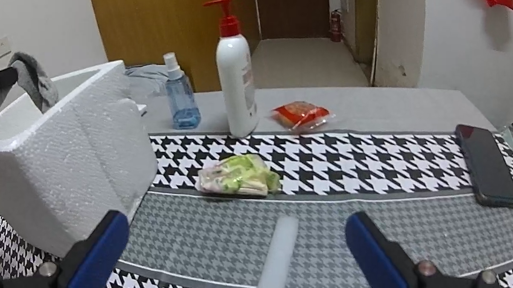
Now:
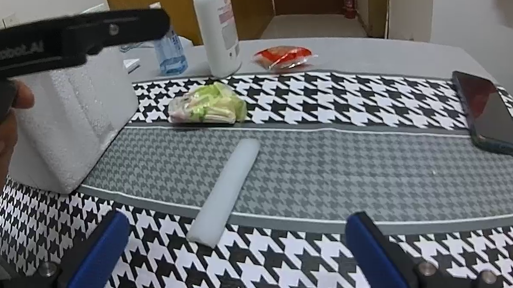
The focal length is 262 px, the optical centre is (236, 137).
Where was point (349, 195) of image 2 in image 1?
hidden
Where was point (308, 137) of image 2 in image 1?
[338, 209]
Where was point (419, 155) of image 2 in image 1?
[433, 219]
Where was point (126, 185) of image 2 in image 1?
[168, 263]
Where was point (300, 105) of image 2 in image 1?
[325, 172]
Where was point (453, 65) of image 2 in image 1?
[456, 116]
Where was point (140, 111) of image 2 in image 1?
[161, 173]
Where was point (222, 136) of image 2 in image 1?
[257, 209]
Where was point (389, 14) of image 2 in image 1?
[378, 40]
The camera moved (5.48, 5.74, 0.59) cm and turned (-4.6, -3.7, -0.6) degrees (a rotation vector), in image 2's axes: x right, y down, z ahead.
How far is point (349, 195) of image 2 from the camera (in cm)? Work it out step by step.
Match in image 1: hidden, so can't triangulate
Depth by eye ≈ 18.5 cm
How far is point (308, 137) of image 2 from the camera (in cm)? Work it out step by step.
Match in image 1: (338, 209)
Lens distortion: too large to triangulate
Depth by eye ≈ 24.7 cm
